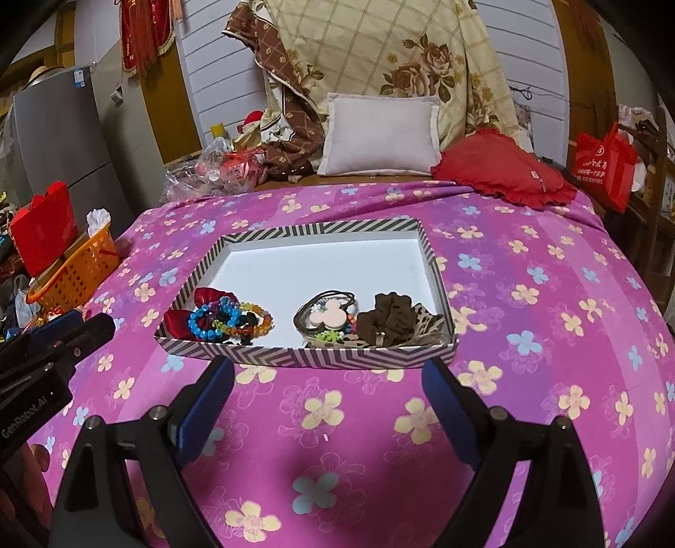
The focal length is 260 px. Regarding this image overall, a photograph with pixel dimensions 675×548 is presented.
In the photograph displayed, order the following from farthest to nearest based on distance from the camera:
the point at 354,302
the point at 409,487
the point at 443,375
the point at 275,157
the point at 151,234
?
1. the point at 275,157
2. the point at 151,234
3. the point at 354,302
4. the point at 409,487
5. the point at 443,375

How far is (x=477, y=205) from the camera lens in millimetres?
448

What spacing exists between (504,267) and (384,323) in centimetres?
22.2

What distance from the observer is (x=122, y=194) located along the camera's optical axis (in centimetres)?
108.0

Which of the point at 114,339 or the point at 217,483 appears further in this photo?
the point at 114,339

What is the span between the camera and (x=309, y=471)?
16.7cm

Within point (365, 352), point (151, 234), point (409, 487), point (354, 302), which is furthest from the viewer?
point (151, 234)

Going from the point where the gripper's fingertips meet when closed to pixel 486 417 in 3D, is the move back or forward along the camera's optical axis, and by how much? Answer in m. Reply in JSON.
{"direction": "back", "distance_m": 0.063}

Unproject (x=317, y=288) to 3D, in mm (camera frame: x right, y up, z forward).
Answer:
(-11, 0, 330)

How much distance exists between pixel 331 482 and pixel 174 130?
61.66 inches

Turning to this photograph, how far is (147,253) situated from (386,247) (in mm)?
562

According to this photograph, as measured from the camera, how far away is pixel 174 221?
66.6 cm

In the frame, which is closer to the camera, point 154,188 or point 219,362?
point 219,362

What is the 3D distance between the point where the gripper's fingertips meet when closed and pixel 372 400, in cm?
10.8

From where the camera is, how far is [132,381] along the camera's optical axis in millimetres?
252

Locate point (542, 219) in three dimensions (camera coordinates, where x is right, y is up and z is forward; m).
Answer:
(0.448, 0.143, 0.378)

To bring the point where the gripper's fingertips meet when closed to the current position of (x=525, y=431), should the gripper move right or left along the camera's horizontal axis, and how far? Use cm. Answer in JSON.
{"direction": "right", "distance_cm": 6.4}

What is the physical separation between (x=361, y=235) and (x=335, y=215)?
91 mm

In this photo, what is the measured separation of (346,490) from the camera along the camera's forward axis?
0.151 metres

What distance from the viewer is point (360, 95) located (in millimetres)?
767

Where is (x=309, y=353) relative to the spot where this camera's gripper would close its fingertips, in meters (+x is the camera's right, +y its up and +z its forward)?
(-0.016, -0.020, 0.090)

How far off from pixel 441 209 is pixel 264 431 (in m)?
0.471

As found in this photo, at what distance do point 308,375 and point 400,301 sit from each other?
11.8cm

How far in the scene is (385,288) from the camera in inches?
12.19

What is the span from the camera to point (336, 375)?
0.234m

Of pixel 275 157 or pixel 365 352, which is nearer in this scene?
pixel 365 352

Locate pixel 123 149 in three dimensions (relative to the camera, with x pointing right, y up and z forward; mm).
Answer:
(-1384, 950, 1163)
